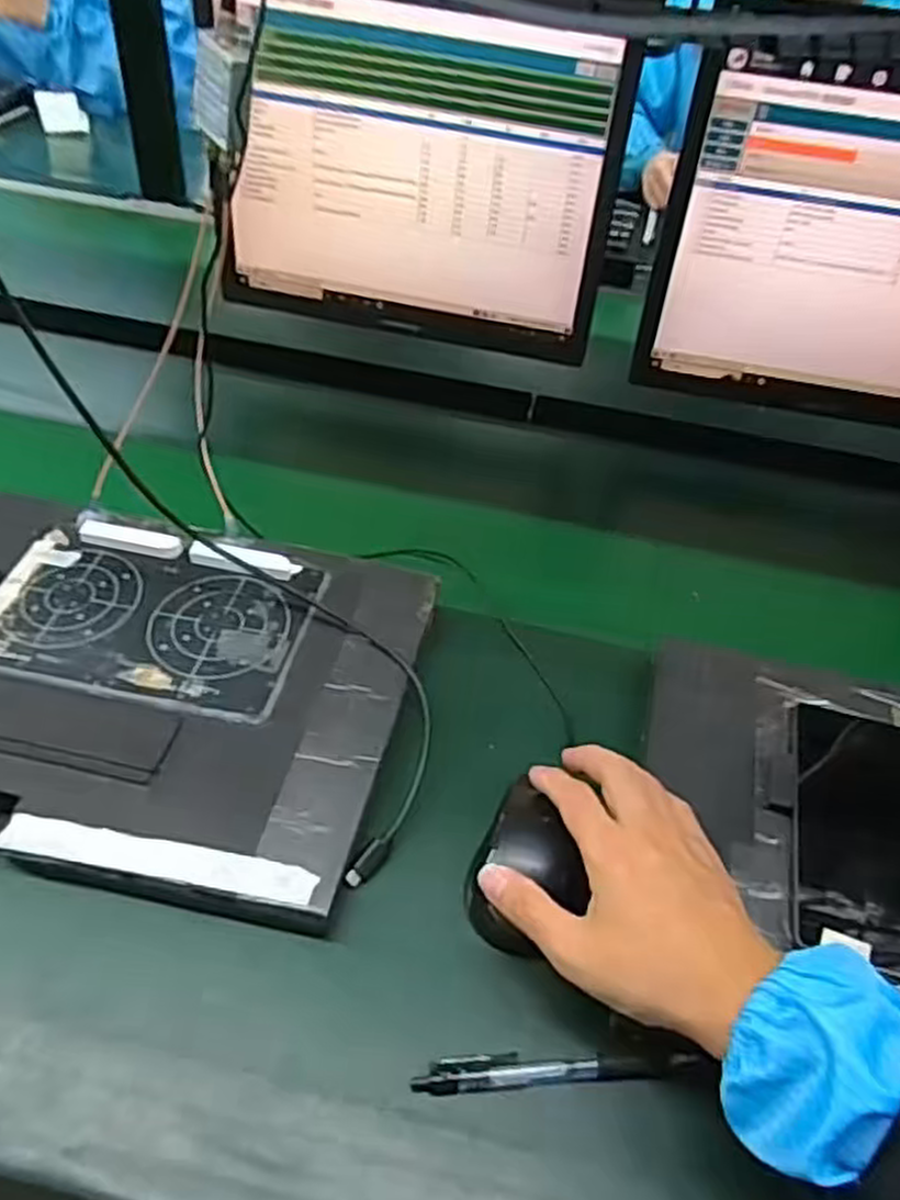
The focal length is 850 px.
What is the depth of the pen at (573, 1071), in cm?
41.7
